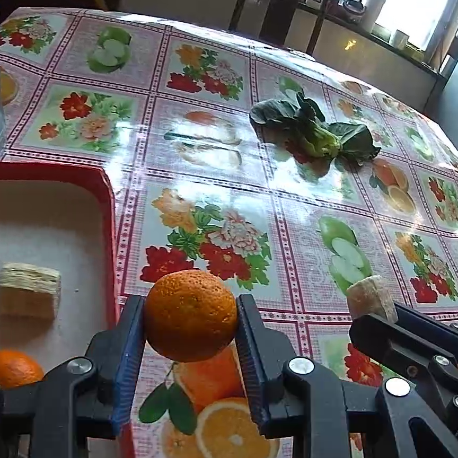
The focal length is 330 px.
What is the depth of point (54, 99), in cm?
30.7
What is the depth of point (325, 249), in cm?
25.7
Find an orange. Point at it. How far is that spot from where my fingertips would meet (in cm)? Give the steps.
Where the fingertips would meet: pixel (187, 305), depth: about 13.1 cm
Orange: pixel (188, 311), depth: about 10.3 cm
Ahead = object depth - fingertip depth = 10.3 - 13.1 = -2.8 cm
Right of the fingertips: about 0.0 cm
Down from the fingertips: about -0.5 cm
Distance = sqrt(ahead^2 + right^2 + down^2) = sqrt((-2.8)^2 + 0.0^2 + (-0.5)^2) = 2.8 cm
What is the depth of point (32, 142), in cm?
26.6
